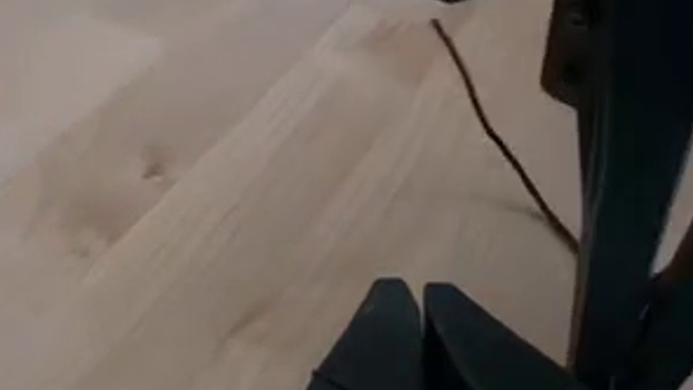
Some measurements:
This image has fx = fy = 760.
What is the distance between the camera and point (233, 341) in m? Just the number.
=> 0.20
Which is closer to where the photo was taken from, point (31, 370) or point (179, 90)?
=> point (31, 370)
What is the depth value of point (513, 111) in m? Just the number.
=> 0.27
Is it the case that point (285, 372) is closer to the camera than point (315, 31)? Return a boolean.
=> true
